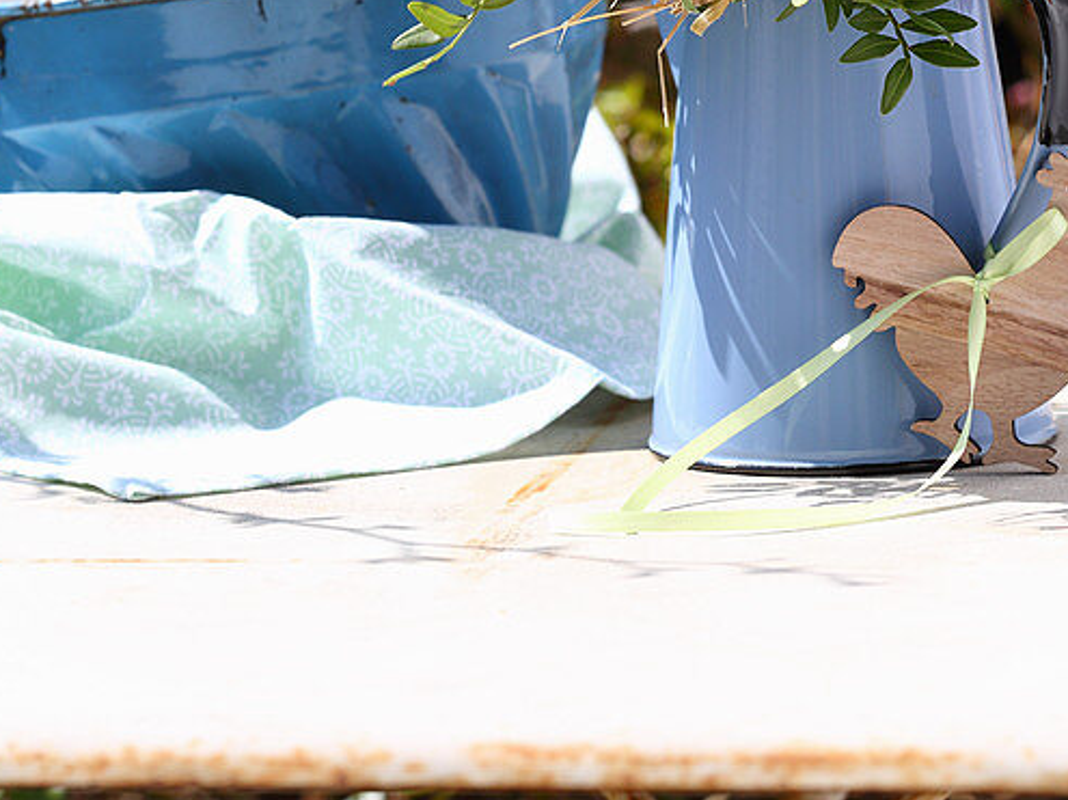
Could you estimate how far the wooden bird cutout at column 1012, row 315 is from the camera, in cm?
118.6
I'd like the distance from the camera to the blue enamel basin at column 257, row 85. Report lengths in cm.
136.7
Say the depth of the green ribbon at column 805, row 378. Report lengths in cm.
116.9
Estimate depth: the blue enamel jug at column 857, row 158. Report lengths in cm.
120.0
